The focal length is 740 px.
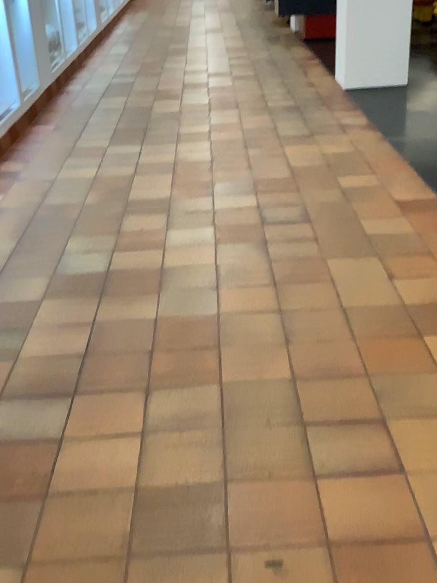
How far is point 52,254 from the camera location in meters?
3.68

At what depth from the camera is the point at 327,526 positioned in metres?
1.93

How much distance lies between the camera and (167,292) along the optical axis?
321cm

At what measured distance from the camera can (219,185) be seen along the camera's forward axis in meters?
4.35

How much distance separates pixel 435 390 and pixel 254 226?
1.59 meters

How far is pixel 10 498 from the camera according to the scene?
2103 mm

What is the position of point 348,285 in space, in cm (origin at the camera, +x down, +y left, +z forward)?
(-2, -56, 318)

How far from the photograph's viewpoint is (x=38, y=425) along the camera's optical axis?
2.41 m

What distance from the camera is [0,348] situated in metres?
2.86

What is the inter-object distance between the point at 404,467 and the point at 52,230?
245 centimetres

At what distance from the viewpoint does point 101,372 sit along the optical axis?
2.67 m

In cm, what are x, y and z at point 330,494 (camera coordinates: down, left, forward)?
(55, -31, 203)

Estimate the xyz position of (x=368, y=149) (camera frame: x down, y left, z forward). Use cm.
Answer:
(-91, -97, 475)

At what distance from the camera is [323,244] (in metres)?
3.58

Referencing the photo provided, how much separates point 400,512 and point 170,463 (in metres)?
0.66

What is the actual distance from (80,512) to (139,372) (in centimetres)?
69

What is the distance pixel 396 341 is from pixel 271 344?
47 cm
